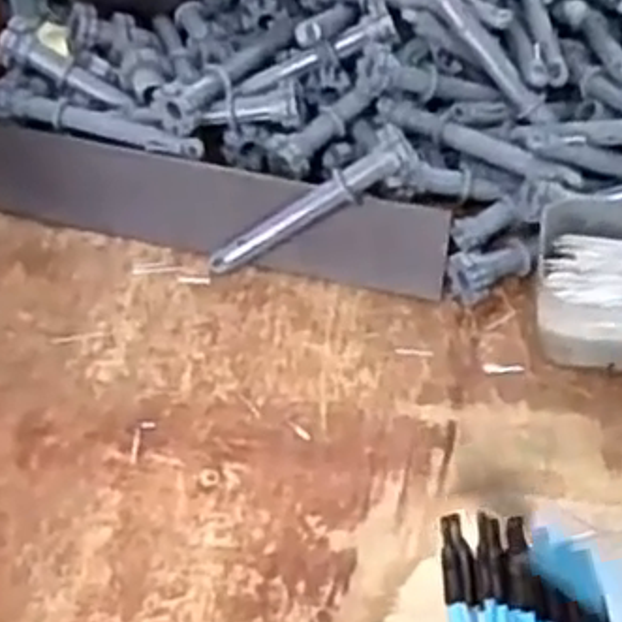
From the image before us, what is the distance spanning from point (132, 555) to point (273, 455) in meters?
0.062

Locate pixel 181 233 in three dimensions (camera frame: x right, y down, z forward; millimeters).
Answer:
(-55, -33, 517)

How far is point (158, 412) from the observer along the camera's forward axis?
45.0cm

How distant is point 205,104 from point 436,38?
4.17 inches

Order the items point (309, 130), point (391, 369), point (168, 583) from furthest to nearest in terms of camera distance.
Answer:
point (309, 130) > point (391, 369) > point (168, 583)

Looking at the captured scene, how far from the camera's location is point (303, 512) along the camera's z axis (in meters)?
0.418

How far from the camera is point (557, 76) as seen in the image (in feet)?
1.671

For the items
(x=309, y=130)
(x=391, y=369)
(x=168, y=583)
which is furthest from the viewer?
(x=309, y=130)

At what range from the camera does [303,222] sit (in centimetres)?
48.5

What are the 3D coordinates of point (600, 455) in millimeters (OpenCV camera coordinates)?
(107, 54, 429)

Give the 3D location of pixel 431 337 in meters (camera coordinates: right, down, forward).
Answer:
(0.048, 0.011, 0.471)

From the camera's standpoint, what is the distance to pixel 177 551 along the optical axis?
0.408m

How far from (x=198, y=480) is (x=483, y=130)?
0.660 ft

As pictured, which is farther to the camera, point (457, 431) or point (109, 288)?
point (109, 288)

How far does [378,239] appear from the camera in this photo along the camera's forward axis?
1.625 feet

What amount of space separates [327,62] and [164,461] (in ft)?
0.640

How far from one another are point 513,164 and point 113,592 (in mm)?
236

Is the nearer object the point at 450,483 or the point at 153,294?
the point at 450,483

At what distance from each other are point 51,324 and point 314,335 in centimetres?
10.5

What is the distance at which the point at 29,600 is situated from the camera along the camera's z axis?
0.397m

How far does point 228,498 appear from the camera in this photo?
423mm

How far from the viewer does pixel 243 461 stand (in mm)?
434

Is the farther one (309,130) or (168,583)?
(309,130)
